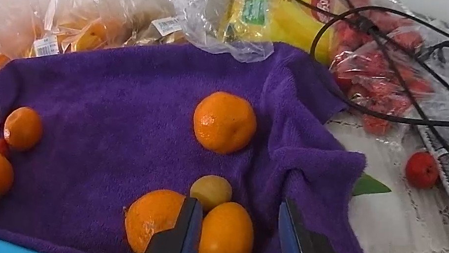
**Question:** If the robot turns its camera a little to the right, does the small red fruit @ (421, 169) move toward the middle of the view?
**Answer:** yes

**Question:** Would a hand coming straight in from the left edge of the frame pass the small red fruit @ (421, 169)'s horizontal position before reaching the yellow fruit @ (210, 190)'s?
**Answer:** no

